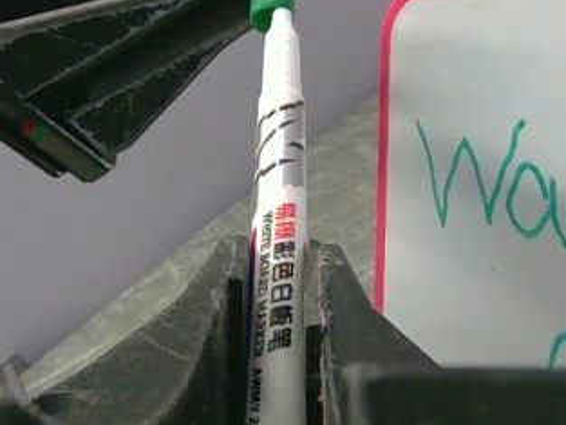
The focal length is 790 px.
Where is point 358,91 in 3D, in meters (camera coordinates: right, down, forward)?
(0.090, -0.144, 0.918)

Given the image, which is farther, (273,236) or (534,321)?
(534,321)

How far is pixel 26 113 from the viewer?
0.721ft

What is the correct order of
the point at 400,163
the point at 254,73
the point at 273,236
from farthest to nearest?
the point at 254,73 → the point at 400,163 → the point at 273,236

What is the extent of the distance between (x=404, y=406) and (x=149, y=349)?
0.215 ft

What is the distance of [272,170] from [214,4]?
0.238 ft

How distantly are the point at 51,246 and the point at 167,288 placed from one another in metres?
0.122

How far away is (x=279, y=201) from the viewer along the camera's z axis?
144 millimetres

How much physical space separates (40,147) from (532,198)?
191mm

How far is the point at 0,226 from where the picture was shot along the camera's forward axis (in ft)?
2.504

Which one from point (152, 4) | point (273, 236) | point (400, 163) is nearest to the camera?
point (273, 236)

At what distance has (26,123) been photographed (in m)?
0.223

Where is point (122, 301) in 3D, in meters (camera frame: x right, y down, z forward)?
(-0.162, 0.089, 0.811)

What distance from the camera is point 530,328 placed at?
31.9 cm

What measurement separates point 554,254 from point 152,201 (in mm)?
577

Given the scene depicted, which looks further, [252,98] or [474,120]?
[252,98]

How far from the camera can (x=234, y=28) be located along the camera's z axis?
0.688 ft

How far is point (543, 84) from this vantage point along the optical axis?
1.001 ft

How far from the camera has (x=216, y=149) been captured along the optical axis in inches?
33.38

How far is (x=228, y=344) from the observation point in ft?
0.362

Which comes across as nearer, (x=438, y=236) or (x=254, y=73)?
(x=438, y=236)

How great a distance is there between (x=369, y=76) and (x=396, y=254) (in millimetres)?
578

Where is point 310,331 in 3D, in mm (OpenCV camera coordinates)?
(4, 18, 120)
